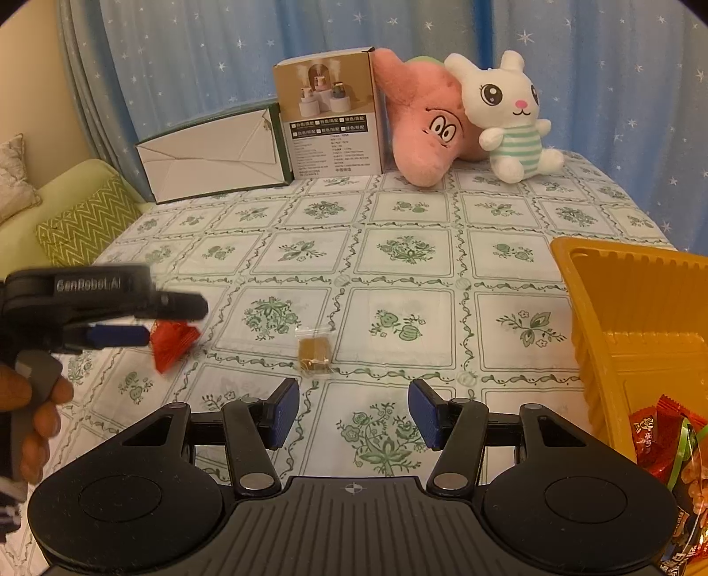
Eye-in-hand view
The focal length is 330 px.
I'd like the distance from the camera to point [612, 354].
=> Approximately 0.184 m.
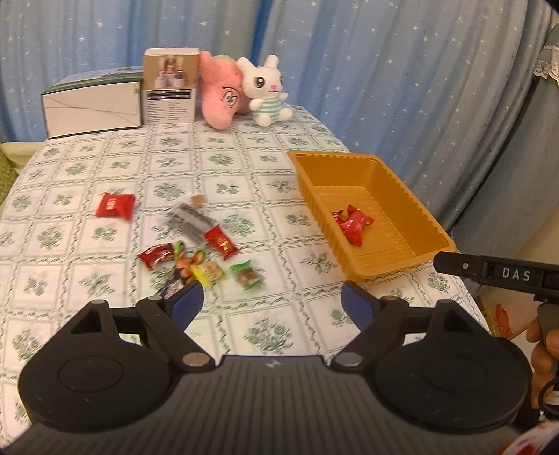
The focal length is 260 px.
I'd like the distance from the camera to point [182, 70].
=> Approximately 0.508 m.
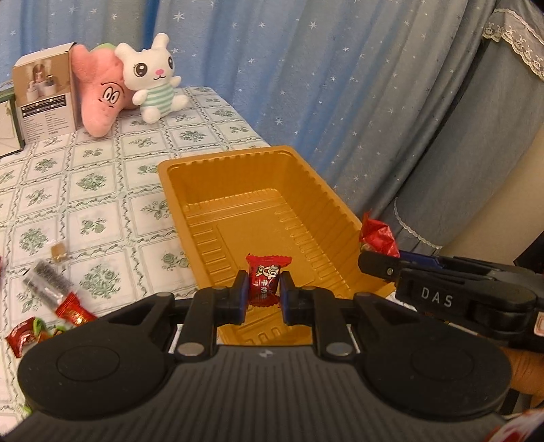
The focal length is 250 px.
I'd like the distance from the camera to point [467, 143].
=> Approximately 0.729 m.
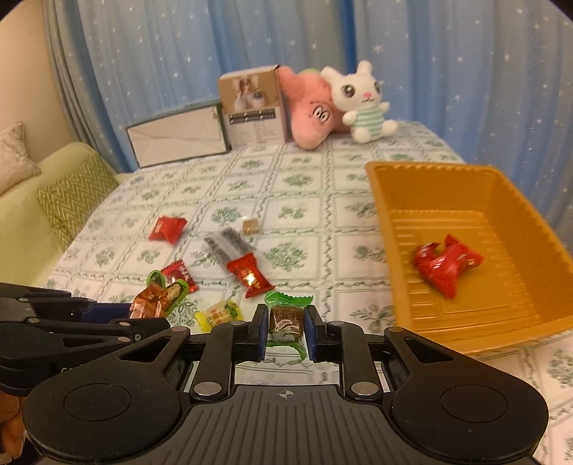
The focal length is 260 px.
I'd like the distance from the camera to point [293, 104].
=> Approximately 0.548 m.
